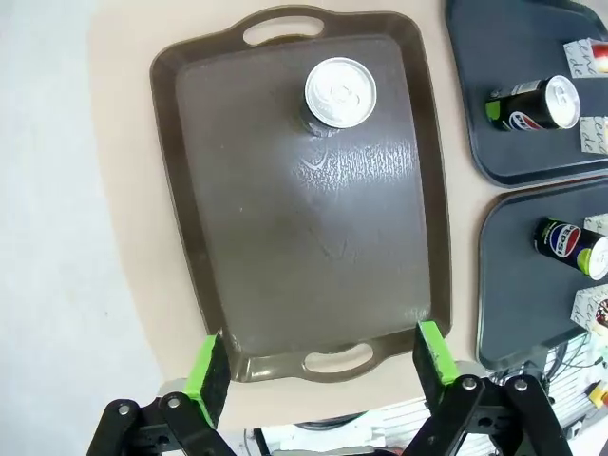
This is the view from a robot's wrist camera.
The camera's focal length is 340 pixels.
| the brown tray located at (286,247) observed depth | 15 inches |
| the surface at (284,91) distance to camera | 13 inches |
| depth at the surface at (541,26) | 13 inches |
